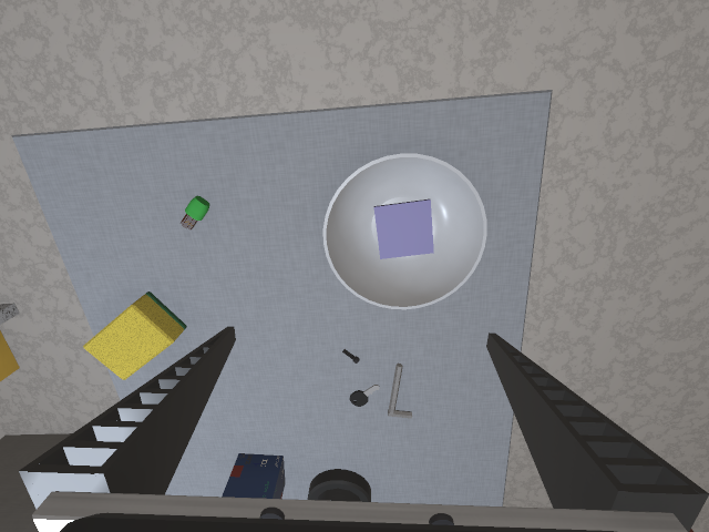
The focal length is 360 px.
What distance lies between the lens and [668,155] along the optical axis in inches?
45.18

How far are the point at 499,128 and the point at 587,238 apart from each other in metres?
1.157

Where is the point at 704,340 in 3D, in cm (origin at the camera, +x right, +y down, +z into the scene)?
(135.3, 28.9, 139.6)

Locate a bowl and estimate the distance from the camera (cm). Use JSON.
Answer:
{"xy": [406, 272], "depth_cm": 37.7}

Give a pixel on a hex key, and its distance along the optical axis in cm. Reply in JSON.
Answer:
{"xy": [394, 396], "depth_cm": 44.3}

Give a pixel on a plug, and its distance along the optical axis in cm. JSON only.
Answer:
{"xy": [195, 212], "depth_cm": 35.7}

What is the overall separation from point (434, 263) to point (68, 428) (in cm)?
213.4

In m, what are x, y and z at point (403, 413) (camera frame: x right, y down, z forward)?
(0.062, 0.187, 0.455)

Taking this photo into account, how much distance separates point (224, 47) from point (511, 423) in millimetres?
1217

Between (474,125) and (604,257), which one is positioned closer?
(474,125)

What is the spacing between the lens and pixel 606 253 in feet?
4.196

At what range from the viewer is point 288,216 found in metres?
0.370

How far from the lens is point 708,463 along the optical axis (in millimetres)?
1635

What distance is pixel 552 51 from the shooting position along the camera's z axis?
3.456 feet

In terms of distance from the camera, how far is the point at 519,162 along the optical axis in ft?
1.114

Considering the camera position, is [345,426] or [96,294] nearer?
[96,294]

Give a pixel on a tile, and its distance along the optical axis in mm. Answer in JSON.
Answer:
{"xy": [404, 228], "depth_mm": 358}

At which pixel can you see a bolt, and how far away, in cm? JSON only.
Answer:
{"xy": [351, 356], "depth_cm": 42.6}

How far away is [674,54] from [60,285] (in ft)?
7.320

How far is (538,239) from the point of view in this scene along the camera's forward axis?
1271mm

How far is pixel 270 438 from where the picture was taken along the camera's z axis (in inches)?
19.26

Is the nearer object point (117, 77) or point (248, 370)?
point (248, 370)

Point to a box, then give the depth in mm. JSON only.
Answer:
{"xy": [256, 477], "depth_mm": 470}
